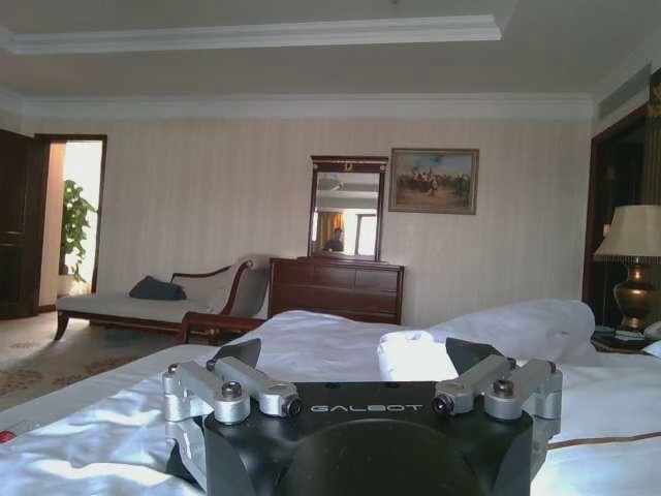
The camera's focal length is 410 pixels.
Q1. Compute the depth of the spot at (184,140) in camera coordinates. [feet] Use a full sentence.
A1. Seen from the camera, the spot at (184,140) lies at a depth of 13.3 feet.

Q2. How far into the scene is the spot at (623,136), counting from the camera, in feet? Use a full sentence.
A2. From where the picture was taken, the spot at (623,136) is about 9.7 feet away.

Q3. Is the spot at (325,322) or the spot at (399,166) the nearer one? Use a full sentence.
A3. Weighing the spot at (325,322) against the spot at (399,166) for camera distance, the nearer is the spot at (325,322).

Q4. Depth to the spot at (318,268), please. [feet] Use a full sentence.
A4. The spot at (318,268) is at a depth of 11.1 feet.

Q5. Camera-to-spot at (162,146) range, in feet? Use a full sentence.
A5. Measured from the camera, the spot at (162,146) is 13.4 feet away.

